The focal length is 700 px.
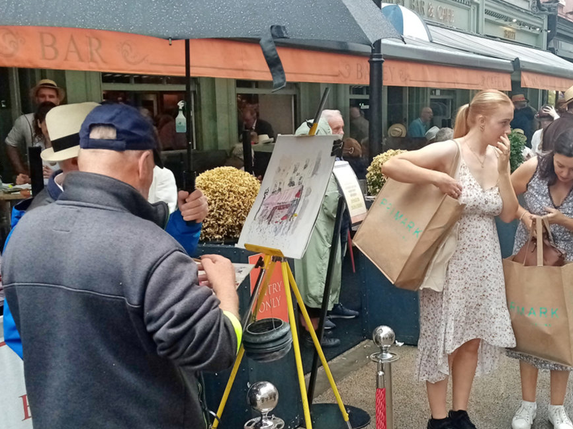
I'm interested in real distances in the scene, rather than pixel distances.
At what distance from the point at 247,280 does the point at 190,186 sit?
92cm

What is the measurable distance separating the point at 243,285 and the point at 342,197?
0.89 m

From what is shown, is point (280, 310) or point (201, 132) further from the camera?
point (201, 132)

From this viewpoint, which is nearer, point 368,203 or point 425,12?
point 368,203

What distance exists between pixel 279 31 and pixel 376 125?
14.6ft

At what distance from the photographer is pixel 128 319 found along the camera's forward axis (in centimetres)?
168

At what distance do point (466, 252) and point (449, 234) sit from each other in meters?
0.14

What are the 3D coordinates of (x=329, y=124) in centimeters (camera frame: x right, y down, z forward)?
(33, -70, 544)

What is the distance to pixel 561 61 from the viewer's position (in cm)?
1700

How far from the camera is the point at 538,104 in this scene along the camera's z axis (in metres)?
22.6

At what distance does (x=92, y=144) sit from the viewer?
1.79 meters

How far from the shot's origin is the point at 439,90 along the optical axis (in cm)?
1700

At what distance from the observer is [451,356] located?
3.77 m

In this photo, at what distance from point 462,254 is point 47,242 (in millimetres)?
2421

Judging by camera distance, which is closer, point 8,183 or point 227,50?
point 227,50

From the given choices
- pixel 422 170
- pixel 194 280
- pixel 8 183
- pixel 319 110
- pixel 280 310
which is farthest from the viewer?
pixel 8 183

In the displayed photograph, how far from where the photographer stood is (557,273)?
12.0 ft

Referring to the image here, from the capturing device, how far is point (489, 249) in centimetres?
366

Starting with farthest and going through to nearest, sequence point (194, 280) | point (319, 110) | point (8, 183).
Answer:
point (8, 183)
point (319, 110)
point (194, 280)

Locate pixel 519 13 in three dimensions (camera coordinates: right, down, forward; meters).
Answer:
(6.38, -5.51, 19.00)

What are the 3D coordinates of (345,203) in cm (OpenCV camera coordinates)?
(36, -6, 423)

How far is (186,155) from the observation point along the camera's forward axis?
3.06 m

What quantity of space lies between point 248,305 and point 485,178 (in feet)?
4.64
